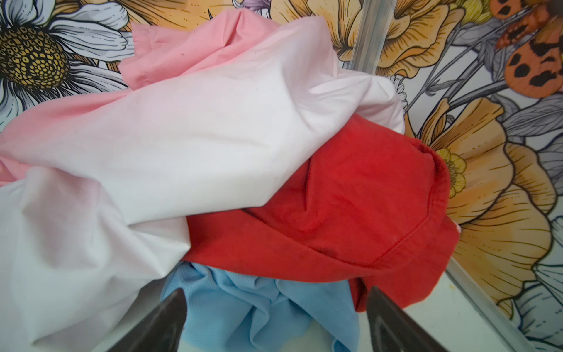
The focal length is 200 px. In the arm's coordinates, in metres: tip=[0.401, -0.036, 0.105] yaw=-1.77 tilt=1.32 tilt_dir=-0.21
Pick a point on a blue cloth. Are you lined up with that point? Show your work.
Blue cloth: at (247, 313)
Spot straight below the gripper: (271, 340)
Gap right in the image ≈ -0.018 m
Gap up in the image ≈ 0.012 m
Image right, in the arm's axes = (cos(yaw), sin(yaw)) = (cos(-1.77), sin(-1.77)) = (-0.198, -0.980)
Image up, in the arm's axes = (-sin(yaw), cos(yaw)) = (0.980, -0.198)
Move = gap right × image right + gap up × image up = -0.018 × (-0.198, -0.980) + 0.012 × (0.980, -0.198) = (0.015, 0.015) m
Target = tip + move = (0.401, -0.036) + (0.015, 0.015) = (0.416, -0.021) m
Distance to move = √(0.015² + 0.015²) = 0.021 m
Lined up (within 0.02 m)? 0.021 ≥ 0.02, so no
